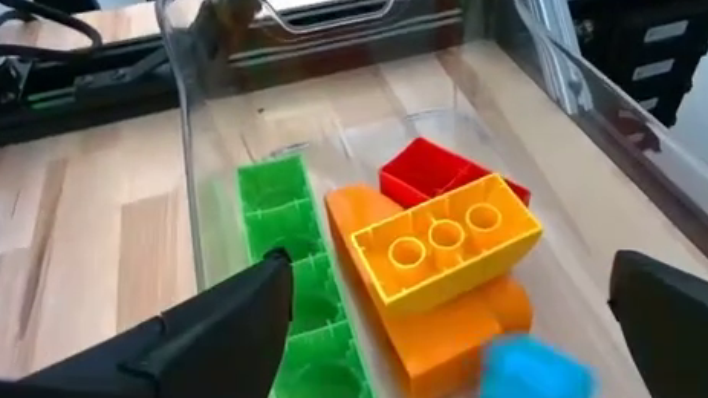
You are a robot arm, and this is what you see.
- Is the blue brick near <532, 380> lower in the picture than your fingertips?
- yes
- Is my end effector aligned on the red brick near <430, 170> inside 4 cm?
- yes
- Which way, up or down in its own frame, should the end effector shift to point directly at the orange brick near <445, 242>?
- down
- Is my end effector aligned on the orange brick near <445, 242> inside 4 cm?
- yes
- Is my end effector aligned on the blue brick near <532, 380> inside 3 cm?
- no
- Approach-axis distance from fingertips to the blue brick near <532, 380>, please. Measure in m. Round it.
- 0.03 m
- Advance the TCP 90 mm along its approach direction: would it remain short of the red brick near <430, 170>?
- yes
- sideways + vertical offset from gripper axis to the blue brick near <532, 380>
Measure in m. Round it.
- 0.03 m right / 0.06 m down
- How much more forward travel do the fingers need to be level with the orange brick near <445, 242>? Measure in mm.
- 68 mm
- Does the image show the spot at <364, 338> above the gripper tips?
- no
